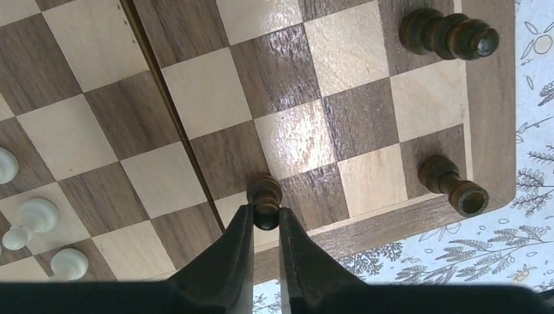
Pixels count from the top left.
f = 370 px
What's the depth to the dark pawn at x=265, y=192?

15.9 cm.

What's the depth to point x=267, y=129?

15.7 cm.

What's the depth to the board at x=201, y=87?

14.7 cm.

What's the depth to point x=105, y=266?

17.5 cm.

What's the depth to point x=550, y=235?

22.8 cm.

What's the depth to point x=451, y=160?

16.8 cm.

